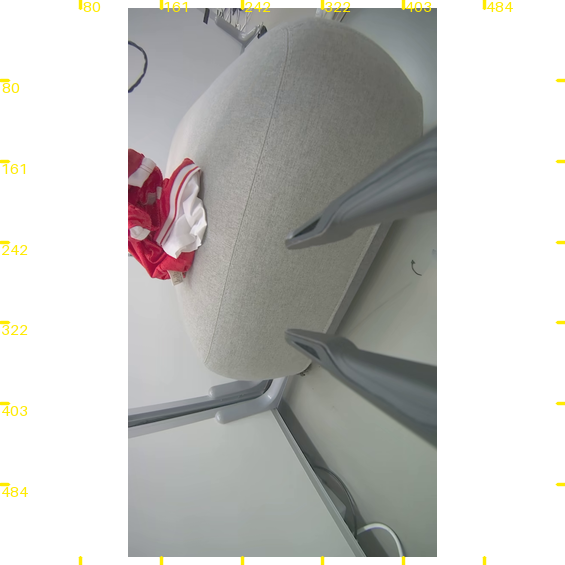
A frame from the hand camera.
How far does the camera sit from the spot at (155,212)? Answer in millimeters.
317 mm
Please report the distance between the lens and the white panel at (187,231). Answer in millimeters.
324 mm
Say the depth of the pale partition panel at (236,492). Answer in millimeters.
404 mm
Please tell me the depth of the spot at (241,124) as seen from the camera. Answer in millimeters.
248 mm
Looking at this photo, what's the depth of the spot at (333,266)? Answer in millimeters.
331 mm
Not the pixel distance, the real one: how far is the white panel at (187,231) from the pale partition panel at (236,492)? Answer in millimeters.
515 mm
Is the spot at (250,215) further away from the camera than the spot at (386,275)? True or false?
False
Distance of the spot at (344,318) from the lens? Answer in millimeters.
518 mm
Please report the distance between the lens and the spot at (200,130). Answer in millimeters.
355 mm
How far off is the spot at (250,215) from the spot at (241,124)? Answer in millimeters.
109 mm
